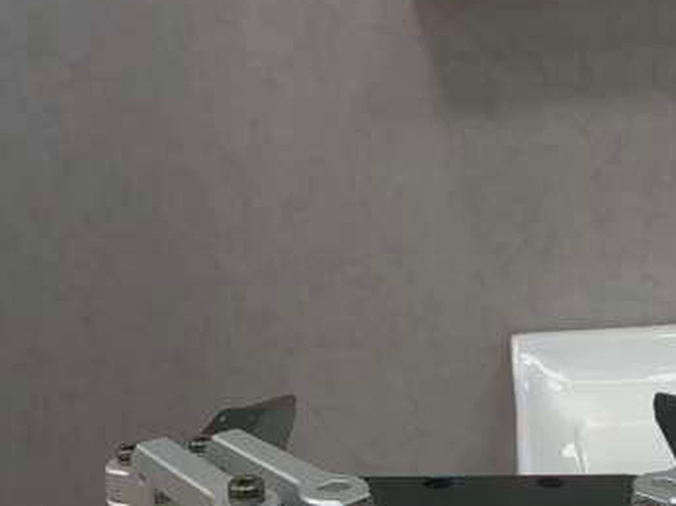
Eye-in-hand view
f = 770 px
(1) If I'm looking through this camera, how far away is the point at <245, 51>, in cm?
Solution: 80.3 cm
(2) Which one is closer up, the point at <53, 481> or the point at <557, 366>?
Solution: The point at <557, 366>
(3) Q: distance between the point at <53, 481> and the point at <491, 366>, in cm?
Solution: 53.9 cm
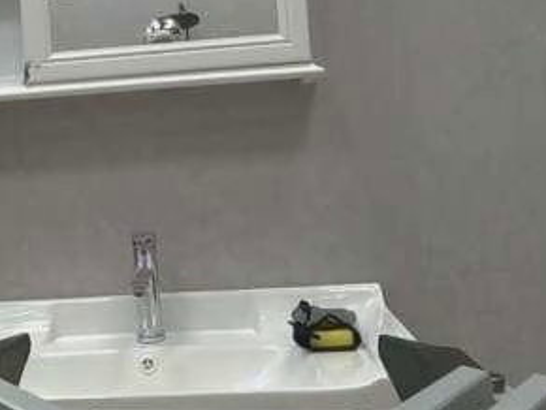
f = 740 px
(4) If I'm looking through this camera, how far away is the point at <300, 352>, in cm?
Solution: 118.2 cm
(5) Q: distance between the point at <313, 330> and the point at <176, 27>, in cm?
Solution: 55.1 cm
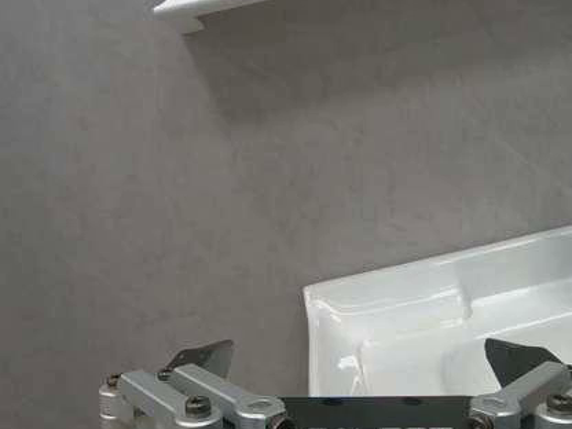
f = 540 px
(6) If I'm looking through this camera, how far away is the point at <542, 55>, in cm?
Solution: 69.9 cm
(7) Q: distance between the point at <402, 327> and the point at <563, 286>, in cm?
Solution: 23.1 cm
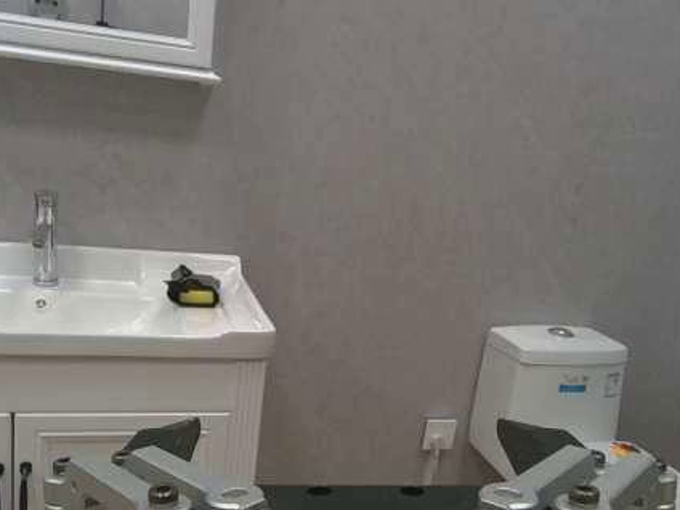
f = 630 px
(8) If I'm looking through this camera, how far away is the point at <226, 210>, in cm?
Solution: 141.1 cm
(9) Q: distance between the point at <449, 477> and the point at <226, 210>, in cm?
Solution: 96.4 cm
